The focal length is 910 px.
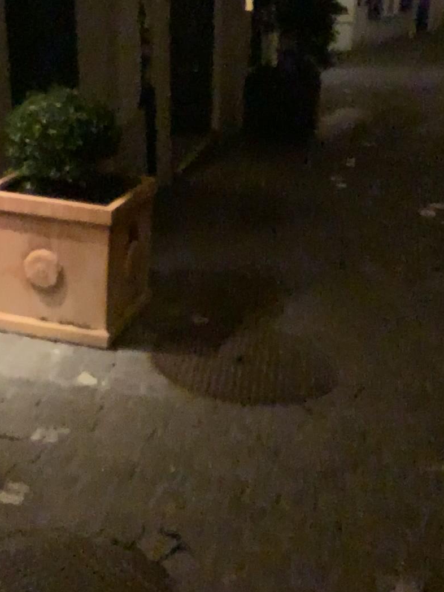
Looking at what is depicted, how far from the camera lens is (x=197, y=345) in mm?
3534

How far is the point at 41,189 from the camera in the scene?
3.36 metres

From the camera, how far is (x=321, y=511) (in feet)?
8.20

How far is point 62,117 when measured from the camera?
3371 mm

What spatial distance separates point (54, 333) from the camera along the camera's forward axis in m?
3.45

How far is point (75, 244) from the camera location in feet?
11.1

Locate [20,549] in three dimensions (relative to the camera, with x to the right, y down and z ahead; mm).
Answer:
(-511, 643, 2263)

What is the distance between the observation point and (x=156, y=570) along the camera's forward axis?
2.22 m

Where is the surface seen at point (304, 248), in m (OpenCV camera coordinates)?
(0.43, -0.25, 4.86)

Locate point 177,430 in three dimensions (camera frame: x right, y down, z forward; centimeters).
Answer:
(-14, 43, 288)

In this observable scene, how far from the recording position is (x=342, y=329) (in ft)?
12.5

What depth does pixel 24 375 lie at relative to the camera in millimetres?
3166

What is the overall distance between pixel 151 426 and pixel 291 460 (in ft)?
1.53
